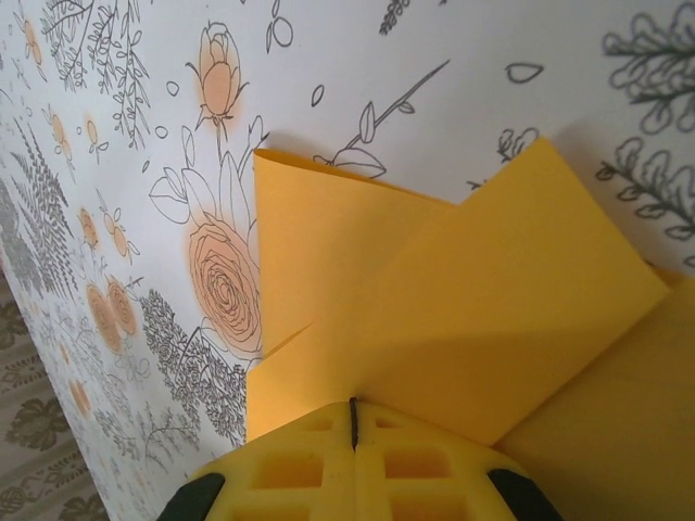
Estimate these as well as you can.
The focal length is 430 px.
**Question:** Quick one: depth of pixel (557, 488)? No need to be exact.
**Answer:** Maybe 7 cm.

**Question:** So how far is pixel (321, 452) from pixel (141, 132)? No need to be exact.
**Answer:** Approximately 11 cm.

**Question:** depth from camera for pixel (141, 132)
No need to be exact.
**Answer:** Around 13 cm.

**Question:** How far away does pixel (627, 99) sit from the point where this was shot? No need to be exact.
**Answer:** 4 cm from the camera.

